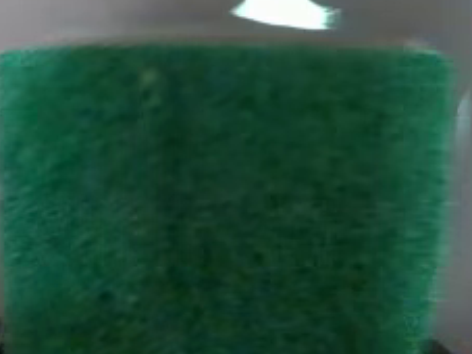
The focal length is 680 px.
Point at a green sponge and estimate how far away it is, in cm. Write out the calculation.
Pixel: (219, 171)
Edges: (3, 263), (437, 263)
Apparent size = 437 - 3 = 434 px
Physical size ~ 5.2 cm
Depth = focal length * physical size / apparent size = 680 * 5.2 / 434 = 8.1 cm
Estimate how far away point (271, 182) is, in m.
0.079
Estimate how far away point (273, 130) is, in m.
0.079
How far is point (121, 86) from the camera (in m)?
0.079
